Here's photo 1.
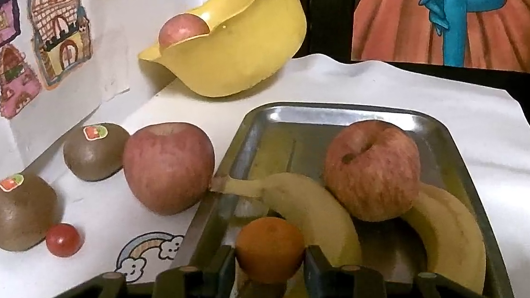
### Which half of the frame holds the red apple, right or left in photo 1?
Left.

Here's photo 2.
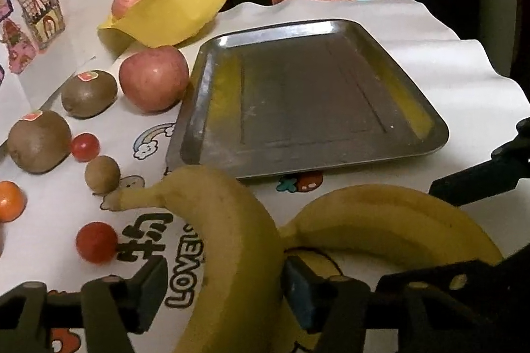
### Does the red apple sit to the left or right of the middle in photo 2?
Left.

